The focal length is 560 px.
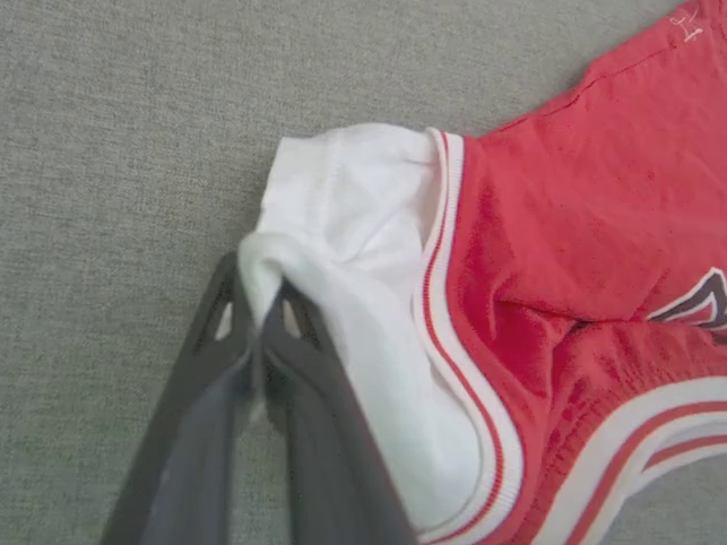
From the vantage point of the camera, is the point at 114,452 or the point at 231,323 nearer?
the point at 231,323

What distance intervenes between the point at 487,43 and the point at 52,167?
0.655ft

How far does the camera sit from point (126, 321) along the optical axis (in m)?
0.146

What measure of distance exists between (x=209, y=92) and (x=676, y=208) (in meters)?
0.208

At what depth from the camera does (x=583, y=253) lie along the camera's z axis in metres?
0.212

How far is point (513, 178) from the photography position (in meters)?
0.214

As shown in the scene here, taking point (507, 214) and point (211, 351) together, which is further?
point (507, 214)

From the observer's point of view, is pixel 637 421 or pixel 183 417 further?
pixel 637 421

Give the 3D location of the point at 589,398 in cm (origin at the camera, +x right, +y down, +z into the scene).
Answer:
(6.8, 3.9, 19.4)

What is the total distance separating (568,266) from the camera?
0.683 ft

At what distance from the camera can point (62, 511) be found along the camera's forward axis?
0.130m

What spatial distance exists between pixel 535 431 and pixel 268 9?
0.167 metres

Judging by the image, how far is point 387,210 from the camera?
16.5 cm

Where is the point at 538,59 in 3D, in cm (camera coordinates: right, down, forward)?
(8.1, -10.1, 27.6)

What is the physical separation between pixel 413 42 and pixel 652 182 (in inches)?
4.77

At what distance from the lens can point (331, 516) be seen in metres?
0.065

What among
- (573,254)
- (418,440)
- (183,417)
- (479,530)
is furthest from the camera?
(573,254)

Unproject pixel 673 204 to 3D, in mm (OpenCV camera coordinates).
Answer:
(131, -31, 270)

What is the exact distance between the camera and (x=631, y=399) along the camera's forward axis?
0.660ft

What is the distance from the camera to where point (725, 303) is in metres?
0.234

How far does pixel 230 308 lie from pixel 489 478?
8.9 centimetres

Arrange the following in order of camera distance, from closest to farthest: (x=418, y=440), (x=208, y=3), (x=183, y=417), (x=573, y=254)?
(x=183, y=417) → (x=418, y=440) → (x=208, y=3) → (x=573, y=254)

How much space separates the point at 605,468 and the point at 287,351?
14.5 cm
